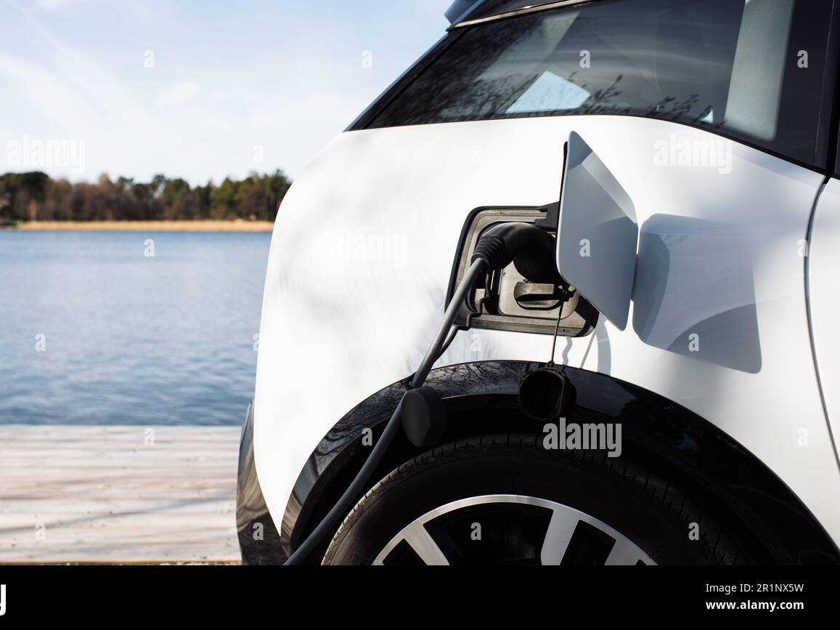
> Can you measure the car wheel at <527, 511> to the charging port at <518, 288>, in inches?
12.8 in
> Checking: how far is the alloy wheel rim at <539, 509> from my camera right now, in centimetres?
159.1 cm
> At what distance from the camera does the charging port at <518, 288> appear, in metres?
1.636 m
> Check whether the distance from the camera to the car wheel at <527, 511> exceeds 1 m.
yes
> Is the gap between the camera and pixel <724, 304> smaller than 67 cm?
no
